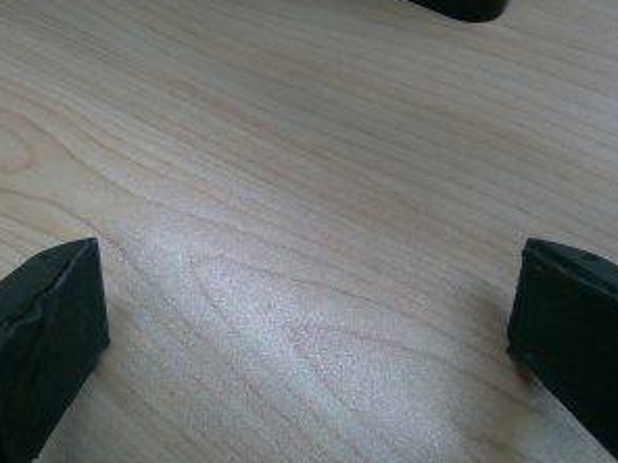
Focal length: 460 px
> Looking at this photo, would you say pixel (268, 140) is nearer to the camera than pixel (220, 416)?
no
> Could you estimate how far pixel (46, 155) is from the camera? Round it. Say it as you would aloud.
eleven centimetres
> Compare the depth of pixel (560, 74) and pixel (355, 261). Which is farther?
pixel (560, 74)
> Tell me the distance between the camera and pixel (506, 130). Round it. Say it as you would aloud.
thirteen centimetres
> What's the camera's distance to pixel (65, 82)? Round it. Say it as you would aloud.
thirteen centimetres
> What's the as-the-crow-flies distance from pixel (268, 140) to pixel (65, 82)? Round it. Say it as you would aloud.
six centimetres
> How far apart are pixel (560, 74) and pixel (220, 416) in real space, point to point? Round it. Say it as you would aloud.
thirteen centimetres
